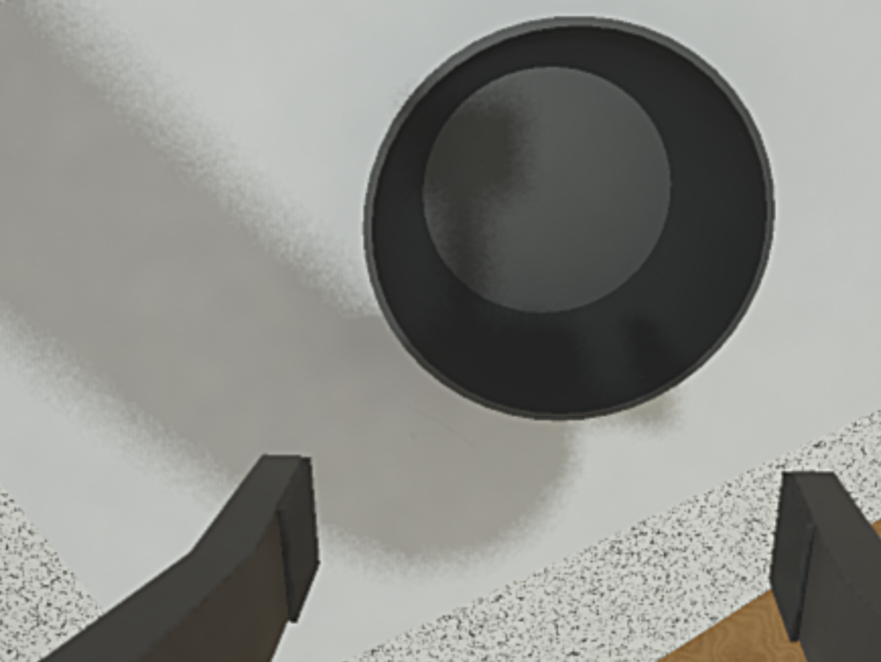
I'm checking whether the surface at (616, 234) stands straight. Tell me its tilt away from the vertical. ~90°
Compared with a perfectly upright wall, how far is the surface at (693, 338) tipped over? ~5°
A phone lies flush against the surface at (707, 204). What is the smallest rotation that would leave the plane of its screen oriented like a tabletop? ~67°
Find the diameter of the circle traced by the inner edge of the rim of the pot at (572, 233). ~11.5 cm
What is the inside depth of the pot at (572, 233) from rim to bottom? ~5.1 cm
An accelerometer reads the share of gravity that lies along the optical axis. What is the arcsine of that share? ~69°
